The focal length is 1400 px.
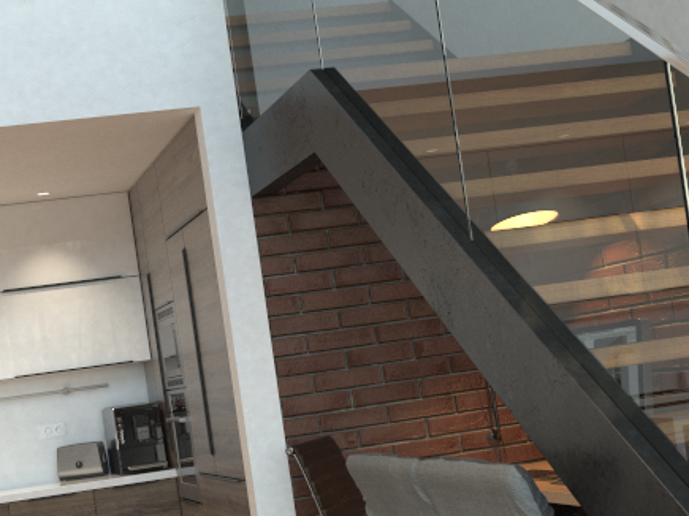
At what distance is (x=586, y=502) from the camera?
3.20 m

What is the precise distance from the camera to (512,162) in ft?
11.4

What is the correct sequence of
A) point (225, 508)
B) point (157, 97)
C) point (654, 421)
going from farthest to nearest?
1. point (225, 508)
2. point (157, 97)
3. point (654, 421)

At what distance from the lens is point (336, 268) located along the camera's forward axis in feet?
19.3

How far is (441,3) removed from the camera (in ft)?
12.5

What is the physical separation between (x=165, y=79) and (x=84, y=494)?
2539 mm

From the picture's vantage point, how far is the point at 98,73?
5.67 m

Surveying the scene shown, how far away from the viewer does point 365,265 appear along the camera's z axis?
19.4 feet

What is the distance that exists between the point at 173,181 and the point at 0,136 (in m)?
1.00

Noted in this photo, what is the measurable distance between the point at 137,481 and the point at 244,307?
1969 millimetres

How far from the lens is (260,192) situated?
5691 millimetres

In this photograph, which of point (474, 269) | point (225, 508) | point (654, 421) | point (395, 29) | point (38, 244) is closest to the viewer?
point (654, 421)

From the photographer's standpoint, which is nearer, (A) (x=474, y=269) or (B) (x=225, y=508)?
(A) (x=474, y=269)

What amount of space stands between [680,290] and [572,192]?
46 centimetres

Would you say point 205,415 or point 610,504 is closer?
point 610,504

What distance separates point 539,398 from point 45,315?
465 centimetres

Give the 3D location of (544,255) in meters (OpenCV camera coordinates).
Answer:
(0.46, 0.00, 3.38)

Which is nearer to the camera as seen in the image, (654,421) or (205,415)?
(654,421)

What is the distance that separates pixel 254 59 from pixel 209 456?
190 cm

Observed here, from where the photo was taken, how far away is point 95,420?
7.86m

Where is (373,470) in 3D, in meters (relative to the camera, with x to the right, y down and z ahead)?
(0.08, 0.63, 4.14)

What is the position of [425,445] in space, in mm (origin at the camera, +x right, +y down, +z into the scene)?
(335, 782, 5884)

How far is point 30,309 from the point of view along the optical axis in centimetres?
752
